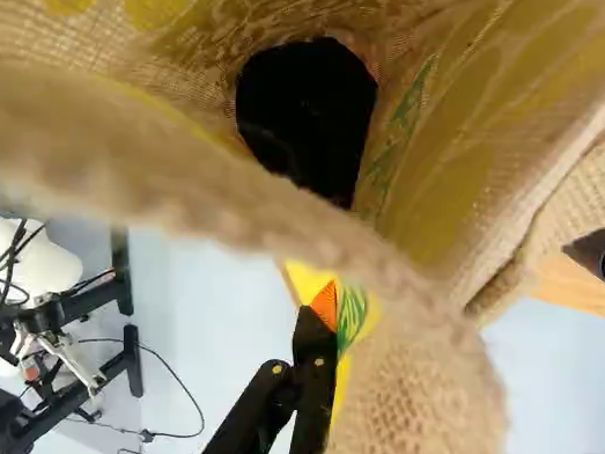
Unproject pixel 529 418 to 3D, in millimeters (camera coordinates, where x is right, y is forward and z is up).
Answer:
(1083, 1117, -918)

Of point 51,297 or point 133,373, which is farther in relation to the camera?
point 133,373

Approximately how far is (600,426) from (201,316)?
2.039 meters

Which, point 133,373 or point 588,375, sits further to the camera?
point 133,373

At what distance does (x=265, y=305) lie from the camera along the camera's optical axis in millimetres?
1398

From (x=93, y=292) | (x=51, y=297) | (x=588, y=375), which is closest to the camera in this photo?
(x=51, y=297)

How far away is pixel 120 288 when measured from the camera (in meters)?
1.574

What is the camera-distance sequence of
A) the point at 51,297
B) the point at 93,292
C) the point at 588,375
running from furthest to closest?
the point at 93,292 → the point at 588,375 → the point at 51,297

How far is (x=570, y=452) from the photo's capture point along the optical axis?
108.0 centimetres

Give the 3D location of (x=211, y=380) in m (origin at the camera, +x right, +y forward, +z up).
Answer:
(-0.533, 1.626, -0.900)

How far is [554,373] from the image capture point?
1044mm

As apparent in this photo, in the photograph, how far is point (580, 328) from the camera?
978 mm

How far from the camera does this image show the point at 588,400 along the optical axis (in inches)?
40.10

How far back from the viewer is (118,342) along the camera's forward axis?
5.641ft

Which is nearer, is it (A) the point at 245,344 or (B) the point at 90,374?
(B) the point at 90,374

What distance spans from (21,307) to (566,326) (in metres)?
1.683

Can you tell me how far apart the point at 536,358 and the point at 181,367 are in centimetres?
186.4

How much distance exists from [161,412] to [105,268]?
999 millimetres

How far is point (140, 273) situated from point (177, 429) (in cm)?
108.5

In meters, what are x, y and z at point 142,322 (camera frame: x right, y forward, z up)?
(-0.901, 1.653, -0.548)

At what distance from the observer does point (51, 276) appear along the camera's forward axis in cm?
50.7

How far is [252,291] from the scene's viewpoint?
55.17 inches

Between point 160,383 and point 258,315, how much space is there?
87.6 cm
